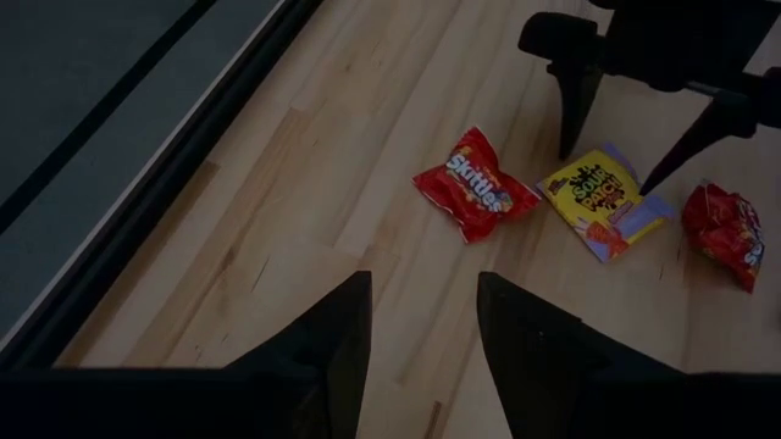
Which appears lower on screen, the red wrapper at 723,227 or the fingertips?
the fingertips
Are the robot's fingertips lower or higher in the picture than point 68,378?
higher
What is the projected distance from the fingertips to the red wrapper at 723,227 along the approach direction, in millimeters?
173
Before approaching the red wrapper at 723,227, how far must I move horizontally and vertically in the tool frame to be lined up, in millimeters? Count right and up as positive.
(+231, -45)
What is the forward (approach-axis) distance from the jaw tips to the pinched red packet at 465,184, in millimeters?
199
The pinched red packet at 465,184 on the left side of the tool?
no
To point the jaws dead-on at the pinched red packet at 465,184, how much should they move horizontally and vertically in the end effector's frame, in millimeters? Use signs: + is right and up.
(+44, -20)
